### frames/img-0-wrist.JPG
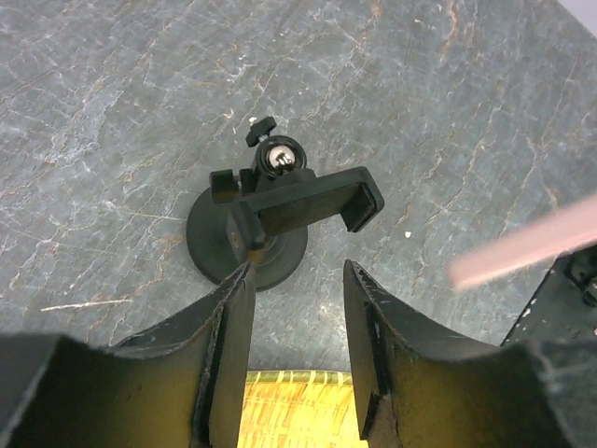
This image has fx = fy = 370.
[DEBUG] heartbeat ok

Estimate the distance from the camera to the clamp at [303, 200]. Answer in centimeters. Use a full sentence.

The range from the camera to the clamp at [303, 200] is 16.6 centimeters.

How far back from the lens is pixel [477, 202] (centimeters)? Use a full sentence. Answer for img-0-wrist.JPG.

From where the picture was taken, pixel [477, 202] is about 42.0 centimeters away.

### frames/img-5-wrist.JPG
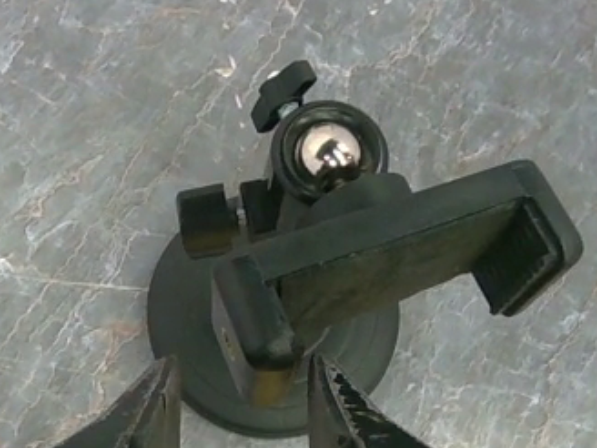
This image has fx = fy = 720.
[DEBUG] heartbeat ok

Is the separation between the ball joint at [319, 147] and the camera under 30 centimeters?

yes

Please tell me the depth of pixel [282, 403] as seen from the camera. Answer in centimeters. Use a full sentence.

The distance between the lens and pixel [282, 403] is 30.2 centimeters.

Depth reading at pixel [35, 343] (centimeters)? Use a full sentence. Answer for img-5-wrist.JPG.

The camera depth at pixel [35, 343] is 31.2 centimeters.

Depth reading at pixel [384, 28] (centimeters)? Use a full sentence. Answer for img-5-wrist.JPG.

Pixel [384, 28] appears at a camera distance of 38.3 centimeters.

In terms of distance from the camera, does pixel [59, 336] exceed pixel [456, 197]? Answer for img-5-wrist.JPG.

yes

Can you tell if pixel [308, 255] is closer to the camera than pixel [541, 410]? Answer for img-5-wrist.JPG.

yes

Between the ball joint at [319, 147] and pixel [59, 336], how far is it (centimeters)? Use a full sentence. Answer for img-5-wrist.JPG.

The real-world distance between pixel [59, 336] and the ball joint at [319, 147] is approximately 20.1 centimeters.

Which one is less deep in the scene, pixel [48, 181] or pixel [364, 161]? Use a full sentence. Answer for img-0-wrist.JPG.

From the camera's viewpoint, the closer of pixel [48, 181] and pixel [364, 161] is pixel [48, 181].

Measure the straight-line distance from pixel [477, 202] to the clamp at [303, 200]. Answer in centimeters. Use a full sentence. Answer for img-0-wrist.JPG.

Measured in 3D, the distance from pixel [477, 202] to the clamp at [303, 200] is 32.4 centimeters.

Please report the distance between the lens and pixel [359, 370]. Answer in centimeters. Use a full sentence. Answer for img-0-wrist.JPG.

From where the picture was taken, pixel [359, 370] is about 10.0 centimeters away.

